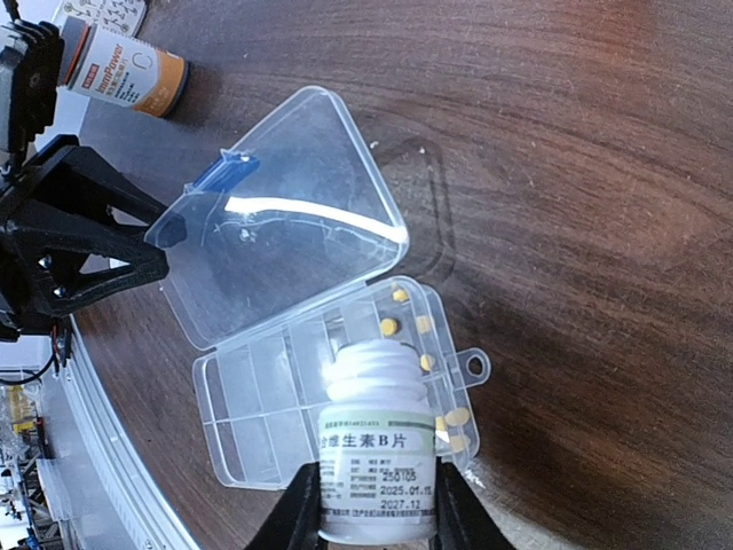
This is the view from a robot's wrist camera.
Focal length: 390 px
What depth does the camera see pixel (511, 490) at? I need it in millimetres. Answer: 104 millimetres
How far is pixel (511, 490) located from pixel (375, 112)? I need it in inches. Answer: 5.7 inches
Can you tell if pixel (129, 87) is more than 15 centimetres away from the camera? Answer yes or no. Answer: Yes
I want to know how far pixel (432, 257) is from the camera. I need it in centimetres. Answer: 12.7 centimetres
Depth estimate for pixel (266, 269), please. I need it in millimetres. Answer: 156 millimetres
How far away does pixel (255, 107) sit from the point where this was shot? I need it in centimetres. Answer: 19.2 centimetres
